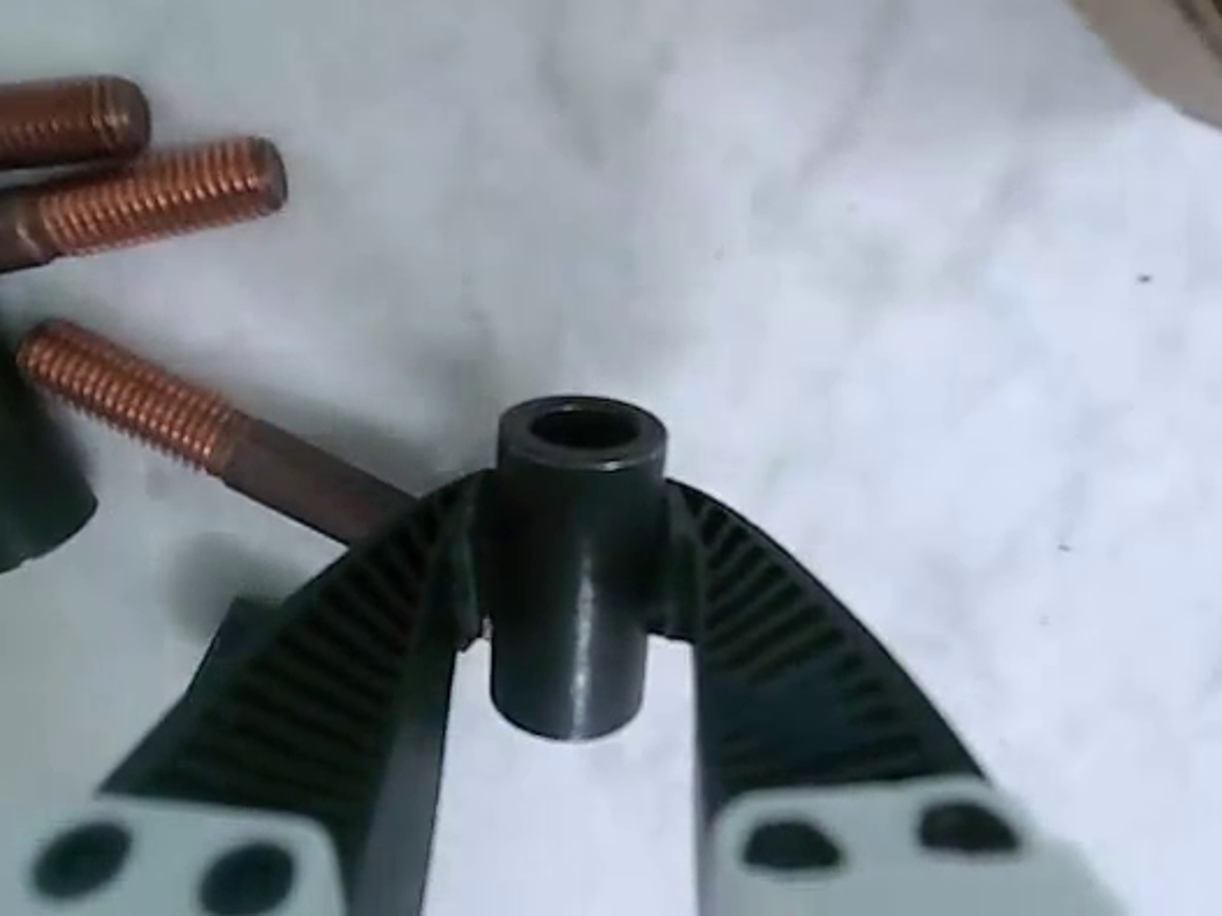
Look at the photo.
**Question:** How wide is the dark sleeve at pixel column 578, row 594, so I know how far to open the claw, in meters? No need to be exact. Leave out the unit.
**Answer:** 0.02

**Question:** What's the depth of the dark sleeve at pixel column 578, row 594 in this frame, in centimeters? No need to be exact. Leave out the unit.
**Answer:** 12

